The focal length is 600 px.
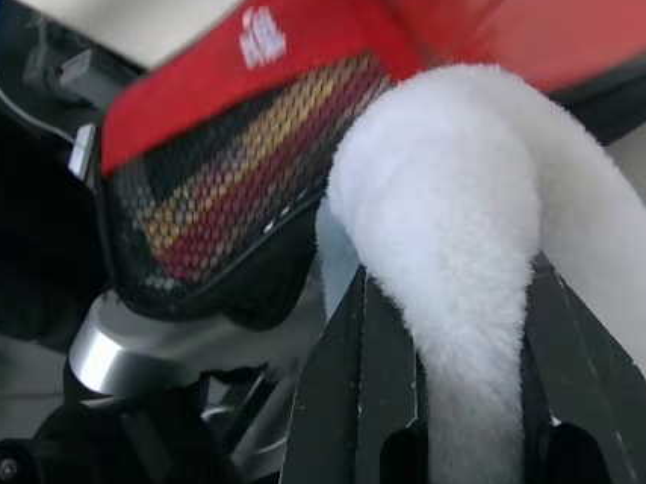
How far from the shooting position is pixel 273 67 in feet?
0.63

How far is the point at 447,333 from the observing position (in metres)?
0.07

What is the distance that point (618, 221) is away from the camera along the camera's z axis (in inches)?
3.67

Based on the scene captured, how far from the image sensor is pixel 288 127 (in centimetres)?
18.6

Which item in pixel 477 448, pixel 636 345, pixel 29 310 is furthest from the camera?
pixel 29 310

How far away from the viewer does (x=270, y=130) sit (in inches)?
7.46

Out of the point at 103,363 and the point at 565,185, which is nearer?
the point at 565,185

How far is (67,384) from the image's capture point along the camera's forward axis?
1.387 ft

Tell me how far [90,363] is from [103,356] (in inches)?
0.45

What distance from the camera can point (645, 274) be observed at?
0.307 feet

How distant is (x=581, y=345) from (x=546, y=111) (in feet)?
0.15

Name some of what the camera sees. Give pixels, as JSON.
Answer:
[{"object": "mesh pocket", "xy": [221, 201]}]

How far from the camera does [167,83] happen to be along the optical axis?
0.23 m

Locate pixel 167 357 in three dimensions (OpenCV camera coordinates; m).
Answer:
(-0.098, 0.073, 0.396)

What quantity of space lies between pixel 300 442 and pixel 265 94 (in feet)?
0.49

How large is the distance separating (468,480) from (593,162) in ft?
0.19

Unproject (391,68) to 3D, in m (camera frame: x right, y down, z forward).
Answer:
(0.020, -0.050, 0.170)

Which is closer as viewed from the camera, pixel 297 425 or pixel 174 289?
pixel 297 425
